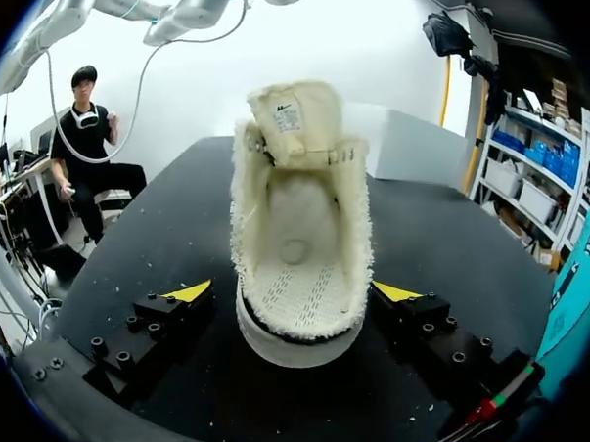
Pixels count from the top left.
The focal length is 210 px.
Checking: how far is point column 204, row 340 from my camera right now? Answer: Roughly 100 mm.
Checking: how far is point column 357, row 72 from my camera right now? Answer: Roughly 1154 mm.
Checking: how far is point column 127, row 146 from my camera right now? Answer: Roughly 1198 mm.
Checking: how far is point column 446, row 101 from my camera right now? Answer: Roughly 933 mm.
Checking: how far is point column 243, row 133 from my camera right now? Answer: Roughly 125 mm.
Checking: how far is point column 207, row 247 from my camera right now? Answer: Roughly 169 mm.
